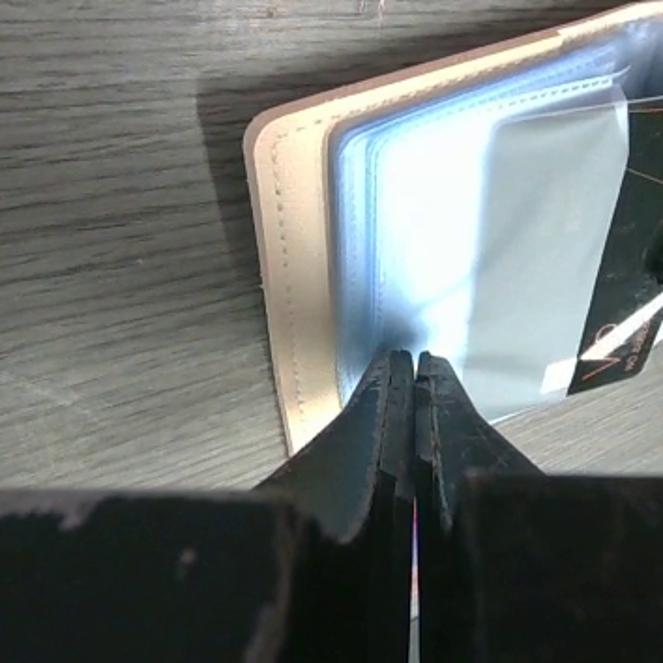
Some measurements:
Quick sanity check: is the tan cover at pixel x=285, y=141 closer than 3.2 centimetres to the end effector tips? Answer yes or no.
no
